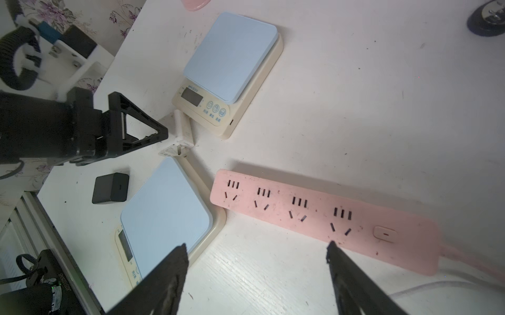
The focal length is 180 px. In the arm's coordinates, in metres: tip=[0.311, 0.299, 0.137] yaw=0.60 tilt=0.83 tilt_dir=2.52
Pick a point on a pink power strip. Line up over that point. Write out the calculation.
Pink power strip: at (388, 234)
Going straight down, the gripper lands at: (293, 234)
Gap right in the image ≈ 0.087 m
Gap up in the image ≈ 0.006 m
Image right, in the arm's axes = (cos(yaw), sin(yaw)) = (cos(0.60), sin(0.60)) = (0.825, 0.565)
Image up, in the arm's axes = (-sin(yaw), cos(yaw)) = (-0.565, 0.825)
Move = gap right × image right + gap up × image up = 0.087 × (0.825, 0.565) + 0.006 × (-0.565, 0.825) = (0.068, 0.054) m
Goal = tip + move = (0.311, 0.299) + (0.068, 0.054) = (0.379, 0.353) m
Length of the move = √(0.068² + 0.054²) = 0.087 m
Lined up to begin with (within 0.02 m)? 0.087 ≥ 0.02, so no
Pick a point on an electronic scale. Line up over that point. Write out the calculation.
Electronic scale: at (228, 67)
Going straight down, the gripper lands at: (293, 234)
Gap right in the image ≈ -0.078 m
Gap up in the image ≈ 0.219 m
Image right, in the arm's axes = (cos(yaw), sin(yaw)) = (cos(0.60), sin(0.60)) = (0.825, 0.565)
Image up, in the arm's axes = (-sin(yaw), cos(yaw)) = (-0.565, 0.825)
Move = gap right × image right + gap up × image up = -0.078 × (0.825, 0.565) + 0.219 × (-0.565, 0.825) = (-0.188, 0.137) m
Goal = tip + move = (0.311, 0.299) + (-0.188, 0.137) = (0.123, 0.436) m
Length of the move = √((-0.188)² + 0.137²) = 0.233 m
Lined up to begin with (within 0.02 m)? 0.233 ≥ 0.02, so no
